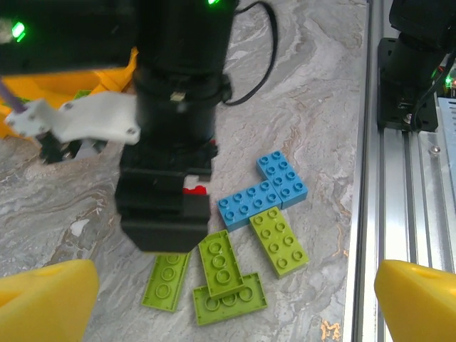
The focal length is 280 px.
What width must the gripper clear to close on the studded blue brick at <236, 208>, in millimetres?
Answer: About 30 mm
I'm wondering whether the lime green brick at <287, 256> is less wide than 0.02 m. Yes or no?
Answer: No
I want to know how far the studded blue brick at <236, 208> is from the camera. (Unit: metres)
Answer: About 0.294 m
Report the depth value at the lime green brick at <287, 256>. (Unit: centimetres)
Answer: About 26.2 cm
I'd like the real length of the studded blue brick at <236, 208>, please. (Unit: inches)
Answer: About 2.4 in
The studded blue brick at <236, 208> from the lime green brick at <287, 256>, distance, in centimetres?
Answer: About 7.0 cm
